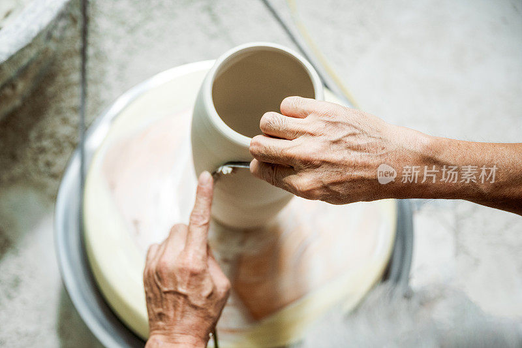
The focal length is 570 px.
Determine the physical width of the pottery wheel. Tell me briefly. Best guess: 328 millimeters.
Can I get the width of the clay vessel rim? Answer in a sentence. I'd put it at 87 millimeters.
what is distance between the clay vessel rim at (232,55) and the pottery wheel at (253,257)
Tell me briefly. Approximately 238 millimeters.
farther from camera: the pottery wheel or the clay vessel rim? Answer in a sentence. The pottery wheel is deeper.
